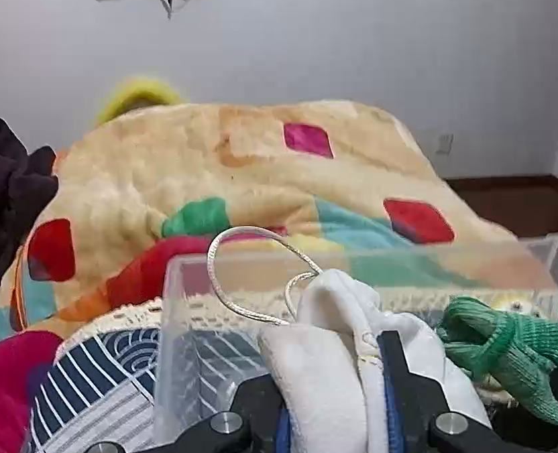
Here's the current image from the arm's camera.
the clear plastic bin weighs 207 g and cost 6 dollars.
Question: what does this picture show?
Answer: a gripper holding a white cloth item with a cord loop by a clear plastic bin, with colorful patterned fabric behind it.

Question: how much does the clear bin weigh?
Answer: 207 g

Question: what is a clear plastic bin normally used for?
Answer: storing or holding things

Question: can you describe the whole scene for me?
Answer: a gripper is holding a soft white cloth item with a looped cord, over or in a clear plastic bin. a green knitted or mesh item is at the right, and colorful patterned fabric is piled up behind the bin. there's a plain grey wall in the background.

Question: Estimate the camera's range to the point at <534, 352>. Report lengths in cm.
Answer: 11.1 centimetres

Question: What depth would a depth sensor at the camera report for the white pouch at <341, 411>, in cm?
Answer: 8.6 centimetres

